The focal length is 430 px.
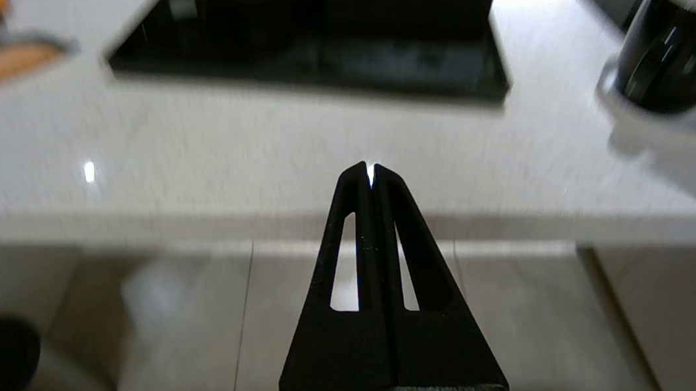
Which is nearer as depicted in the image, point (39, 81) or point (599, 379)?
point (39, 81)

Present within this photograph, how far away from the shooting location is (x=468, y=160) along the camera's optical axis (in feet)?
1.09

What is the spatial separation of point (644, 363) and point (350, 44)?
3.806ft

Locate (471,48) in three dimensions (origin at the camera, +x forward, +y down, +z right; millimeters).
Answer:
(432, -146, 123)

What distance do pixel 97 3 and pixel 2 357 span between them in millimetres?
683

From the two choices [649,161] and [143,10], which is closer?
[649,161]

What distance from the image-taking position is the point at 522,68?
1.371ft

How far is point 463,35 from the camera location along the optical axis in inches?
17.45

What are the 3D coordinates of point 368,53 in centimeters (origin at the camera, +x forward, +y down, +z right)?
(42.3, -13.9, 2.0)

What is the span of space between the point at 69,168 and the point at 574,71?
452 mm

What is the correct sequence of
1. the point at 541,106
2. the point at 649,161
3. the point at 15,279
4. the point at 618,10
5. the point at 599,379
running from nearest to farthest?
the point at 649,161, the point at 541,106, the point at 618,10, the point at 15,279, the point at 599,379

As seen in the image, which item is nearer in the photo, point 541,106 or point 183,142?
point 183,142

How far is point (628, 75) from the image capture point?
1.171 feet

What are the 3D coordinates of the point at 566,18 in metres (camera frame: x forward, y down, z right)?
(0.490, -0.200, 0.247)

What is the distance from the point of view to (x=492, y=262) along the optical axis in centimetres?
125.6

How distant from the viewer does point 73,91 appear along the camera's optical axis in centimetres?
37.6

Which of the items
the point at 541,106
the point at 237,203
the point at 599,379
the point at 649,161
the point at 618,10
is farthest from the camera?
the point at 599,379

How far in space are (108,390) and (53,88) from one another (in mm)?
885

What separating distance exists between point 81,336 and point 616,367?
1.39 m

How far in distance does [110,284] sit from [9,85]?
96.0 centimetres

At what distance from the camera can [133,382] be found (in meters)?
1.04

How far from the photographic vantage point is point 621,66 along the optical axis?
364 millimetres

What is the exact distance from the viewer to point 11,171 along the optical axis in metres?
0.31
